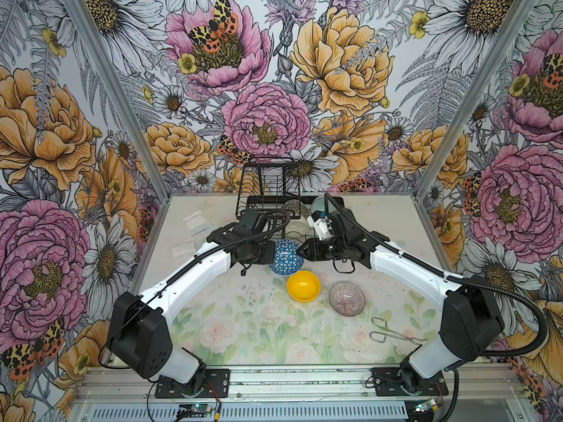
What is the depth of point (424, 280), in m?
0.50
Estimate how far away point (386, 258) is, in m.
0.57
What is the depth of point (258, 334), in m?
0.84
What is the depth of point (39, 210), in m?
0.63
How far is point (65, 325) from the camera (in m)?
0.70
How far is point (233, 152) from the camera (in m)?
1.10
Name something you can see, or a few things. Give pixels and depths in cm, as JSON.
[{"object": "pink striped glass bowl", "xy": [346, 298], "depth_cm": 90.7}, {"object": "yellow bowl", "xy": [304, 286], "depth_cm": 92.1}, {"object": "clear ribbed plastic packet", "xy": [185, 247], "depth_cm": 106.0}, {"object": "clear square plastic packet", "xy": [197, 225], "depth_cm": 112.0}]
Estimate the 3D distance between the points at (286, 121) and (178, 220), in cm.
60.2
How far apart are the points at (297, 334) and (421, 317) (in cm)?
41.5
